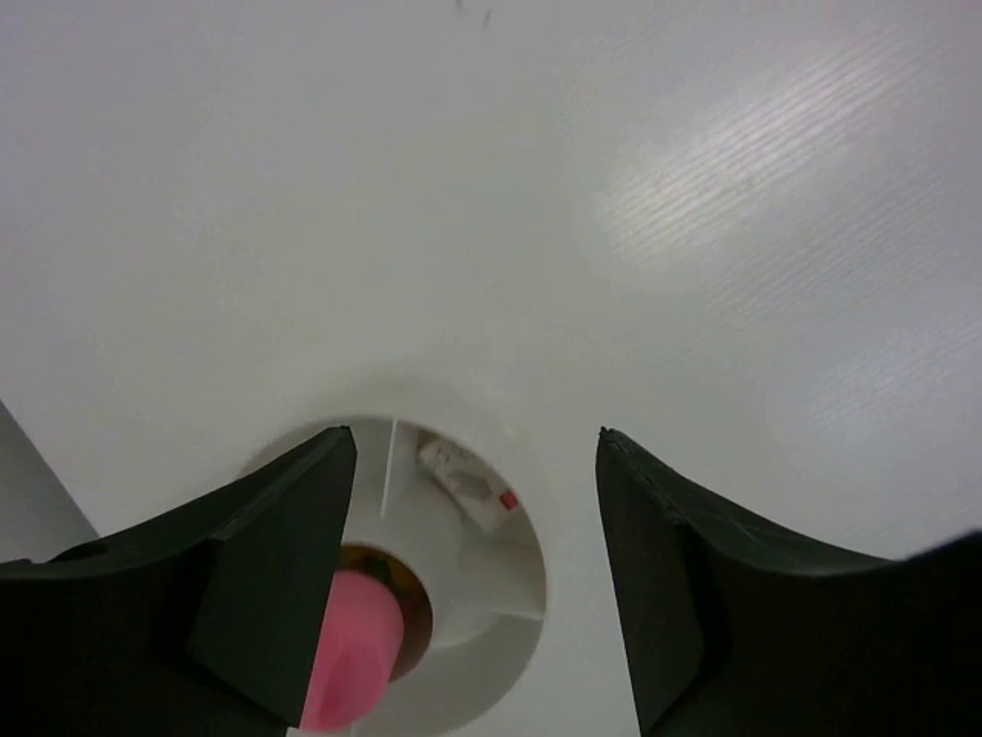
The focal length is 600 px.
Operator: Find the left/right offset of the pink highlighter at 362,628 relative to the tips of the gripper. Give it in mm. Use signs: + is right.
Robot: -38
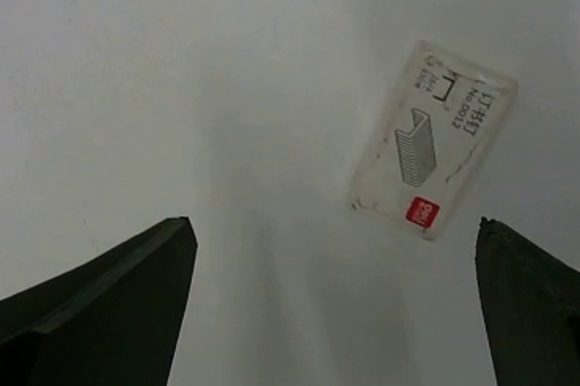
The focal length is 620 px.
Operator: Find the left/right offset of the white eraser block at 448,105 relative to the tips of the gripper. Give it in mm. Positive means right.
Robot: +35
